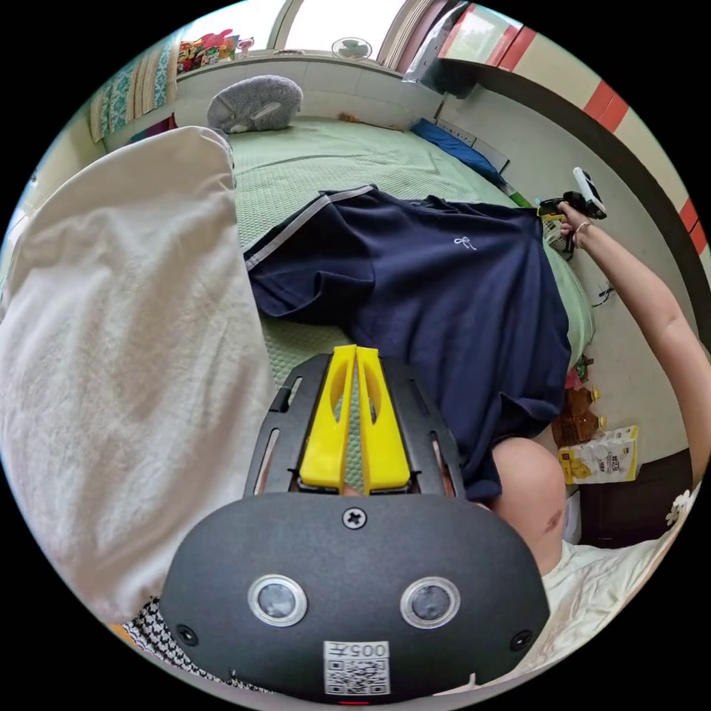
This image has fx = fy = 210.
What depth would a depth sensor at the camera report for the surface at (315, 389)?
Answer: roughly 9.2 cm
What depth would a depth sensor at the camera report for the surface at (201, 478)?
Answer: roughly 9.6 cm
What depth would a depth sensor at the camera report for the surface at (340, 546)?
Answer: roughly 4.0 cm
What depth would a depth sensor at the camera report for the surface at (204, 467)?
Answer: roughly 10.0 cm
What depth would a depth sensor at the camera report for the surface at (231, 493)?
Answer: roughly 10.8 cm
